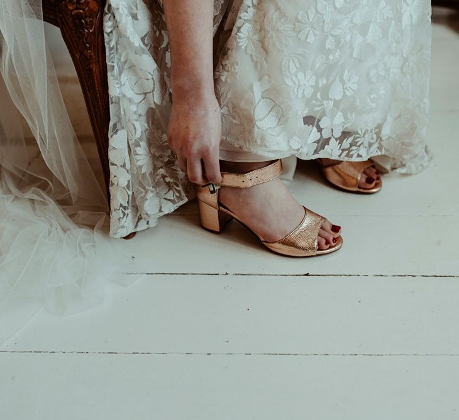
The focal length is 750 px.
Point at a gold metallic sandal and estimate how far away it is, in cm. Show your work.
Position in the image: (251, 178)
Edges: (196, 185), (338, 249)
Size in pixels = sqrt((338 - 196)**2 + (249 - 185)**2) = 156 px
Physical size ~ 24.0 cm
Depth = focal length * physical size / size in pixels = 750 * 24.0 / 156 = 115.4 cm
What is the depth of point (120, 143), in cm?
111.7
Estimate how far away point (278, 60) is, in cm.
106.9
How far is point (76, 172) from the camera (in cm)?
117.9
